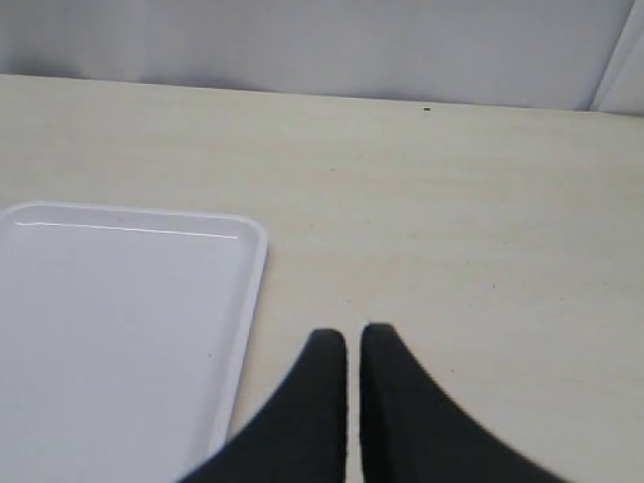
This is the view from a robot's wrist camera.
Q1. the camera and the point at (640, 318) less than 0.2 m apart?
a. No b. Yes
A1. a

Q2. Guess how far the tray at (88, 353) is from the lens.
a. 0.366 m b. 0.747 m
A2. a

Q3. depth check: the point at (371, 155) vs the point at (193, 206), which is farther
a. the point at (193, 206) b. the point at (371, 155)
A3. b

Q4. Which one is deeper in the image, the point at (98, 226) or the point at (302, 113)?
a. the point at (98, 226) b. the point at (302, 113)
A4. b

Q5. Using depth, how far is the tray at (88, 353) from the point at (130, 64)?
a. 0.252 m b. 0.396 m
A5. b

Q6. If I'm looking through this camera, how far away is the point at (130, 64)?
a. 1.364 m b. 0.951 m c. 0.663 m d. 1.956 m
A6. c

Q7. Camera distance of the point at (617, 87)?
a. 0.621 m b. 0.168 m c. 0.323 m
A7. a

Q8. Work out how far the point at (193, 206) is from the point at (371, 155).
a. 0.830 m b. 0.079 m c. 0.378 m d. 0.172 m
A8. d

